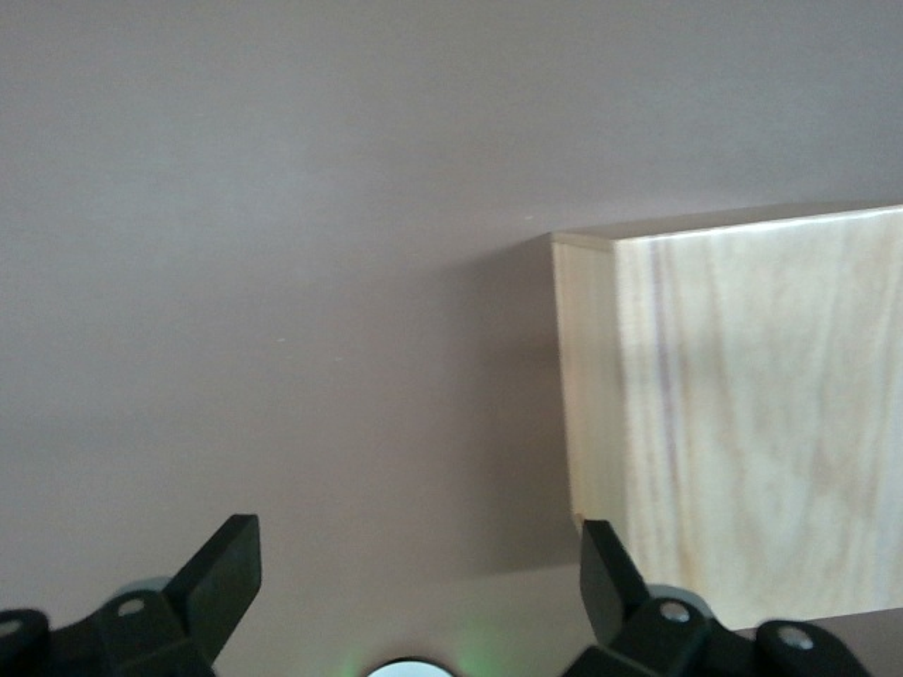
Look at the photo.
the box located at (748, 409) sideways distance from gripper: 23.6 cm right.
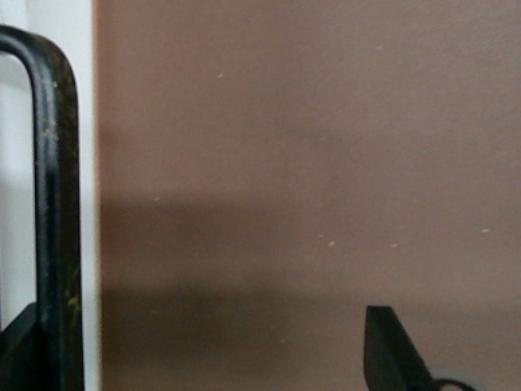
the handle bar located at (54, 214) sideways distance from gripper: 3.5 cm left.
